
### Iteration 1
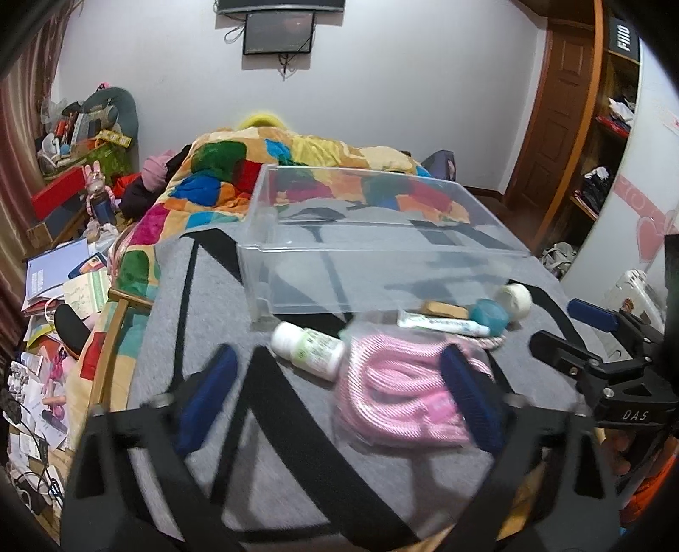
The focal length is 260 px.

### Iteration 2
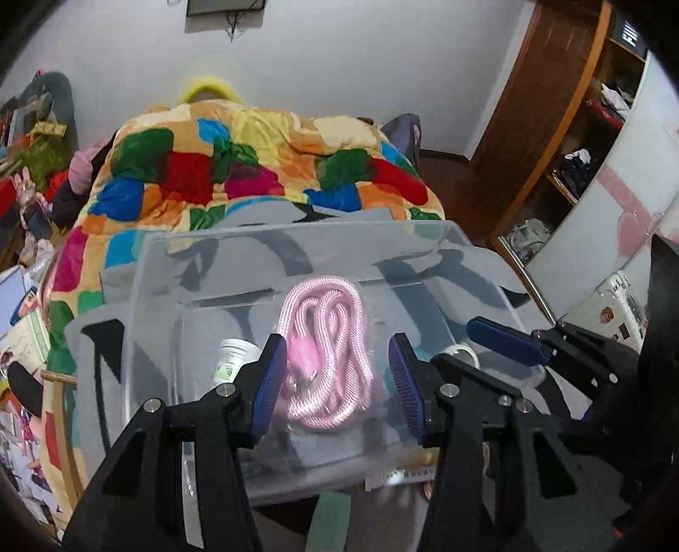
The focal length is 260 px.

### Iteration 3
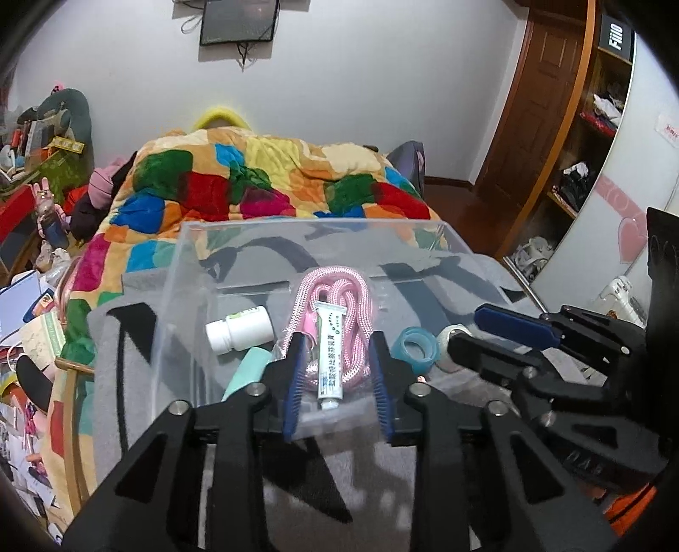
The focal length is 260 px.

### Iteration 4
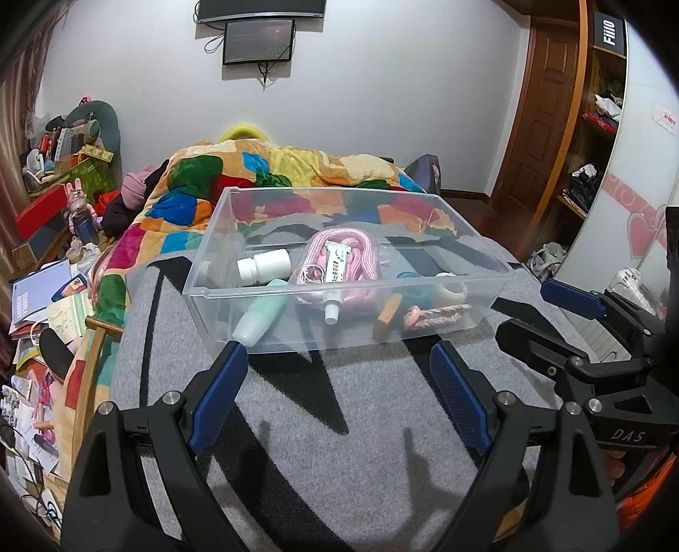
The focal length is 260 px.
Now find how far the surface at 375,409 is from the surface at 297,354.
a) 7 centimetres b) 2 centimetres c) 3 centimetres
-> a) 7 centimetres
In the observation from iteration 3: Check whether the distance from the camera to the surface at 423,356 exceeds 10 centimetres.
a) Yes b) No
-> a) Yes
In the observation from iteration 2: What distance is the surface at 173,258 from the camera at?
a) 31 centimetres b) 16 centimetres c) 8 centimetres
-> b) 16 centimetres
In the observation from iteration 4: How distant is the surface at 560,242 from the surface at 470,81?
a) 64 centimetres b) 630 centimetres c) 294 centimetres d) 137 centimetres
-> d) 137 centimetres
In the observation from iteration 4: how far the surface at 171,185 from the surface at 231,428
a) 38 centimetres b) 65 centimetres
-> b) 65 centimetres
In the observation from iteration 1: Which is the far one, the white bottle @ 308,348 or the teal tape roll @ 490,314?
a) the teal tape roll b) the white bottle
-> a) the teal tape roll
